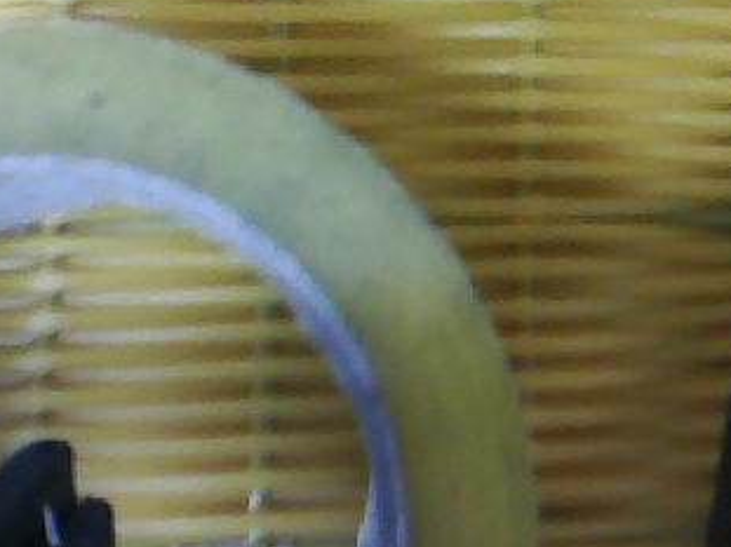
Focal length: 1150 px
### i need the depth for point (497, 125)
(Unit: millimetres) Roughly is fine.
Approx. 176mm

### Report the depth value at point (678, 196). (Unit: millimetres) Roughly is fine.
Approx. 177mm

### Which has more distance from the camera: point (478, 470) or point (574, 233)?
Point (574, 233)

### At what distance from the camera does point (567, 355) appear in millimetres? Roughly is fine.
Approx. 178mm

